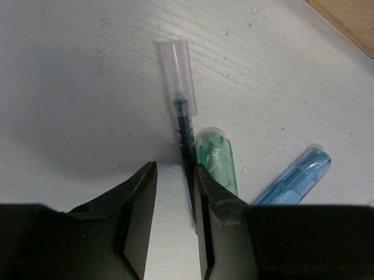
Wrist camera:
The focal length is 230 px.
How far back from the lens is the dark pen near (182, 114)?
Approximately 13.6 centimeters.
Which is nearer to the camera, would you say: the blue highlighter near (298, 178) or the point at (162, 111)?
It's the point at (162, 111).
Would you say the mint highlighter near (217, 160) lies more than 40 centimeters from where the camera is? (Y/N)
N
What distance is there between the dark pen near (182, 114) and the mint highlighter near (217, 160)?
About 4.1 centimeters, straight-line.
